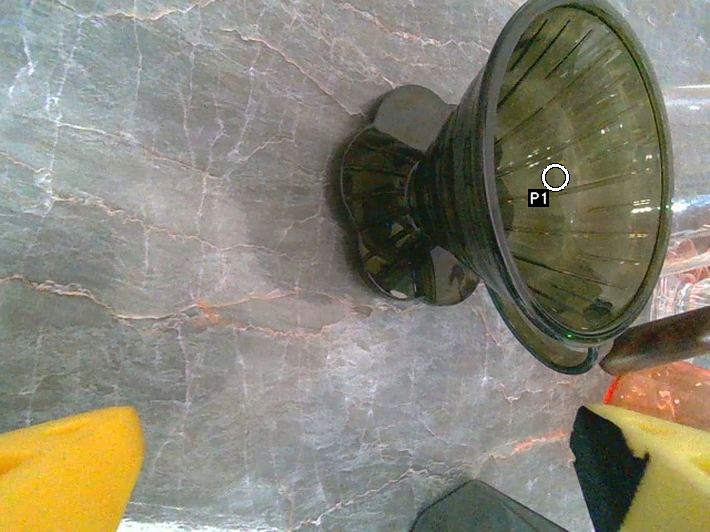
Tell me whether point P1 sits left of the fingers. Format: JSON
{"estimate": false}

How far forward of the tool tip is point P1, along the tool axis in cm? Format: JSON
{"estimate_cm": 10.6}

